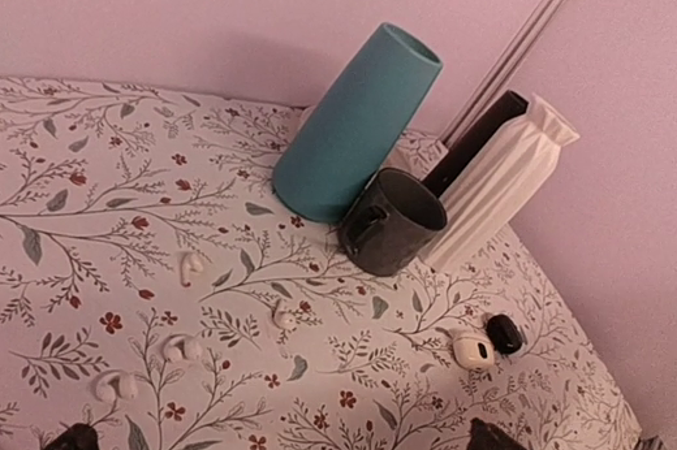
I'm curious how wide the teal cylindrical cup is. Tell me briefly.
8cm
